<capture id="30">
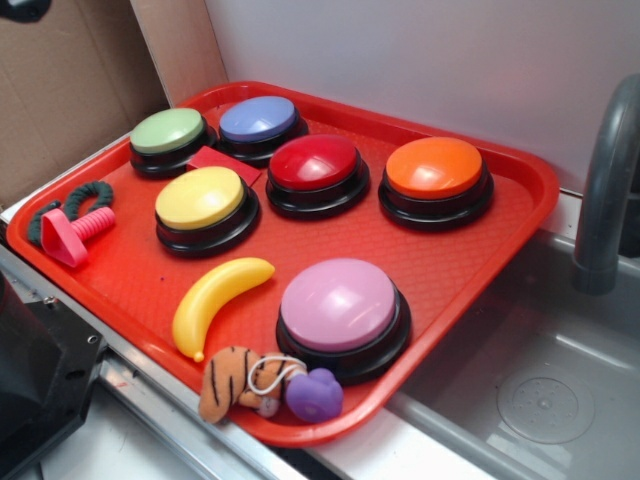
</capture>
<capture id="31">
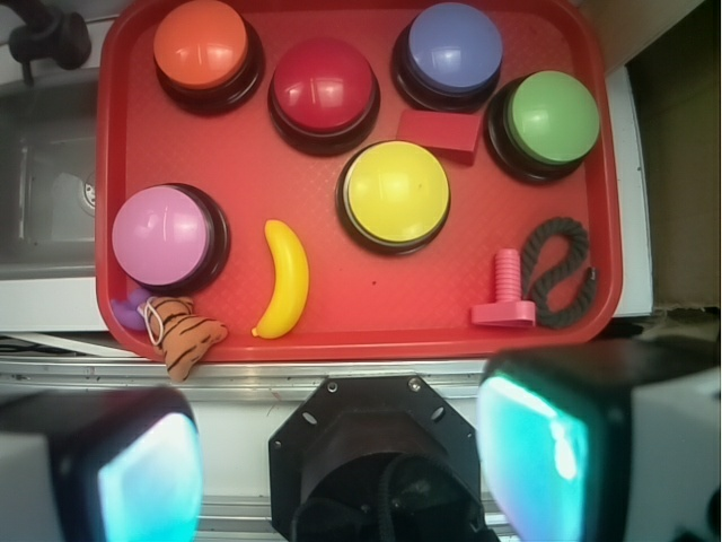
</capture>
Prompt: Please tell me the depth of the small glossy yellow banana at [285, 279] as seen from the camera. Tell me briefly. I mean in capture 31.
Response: The camera sees the small glossy yellow banana at [285, 279] at a depth of 26.8 cm.

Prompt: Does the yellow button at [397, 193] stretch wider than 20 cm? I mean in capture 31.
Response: Nope

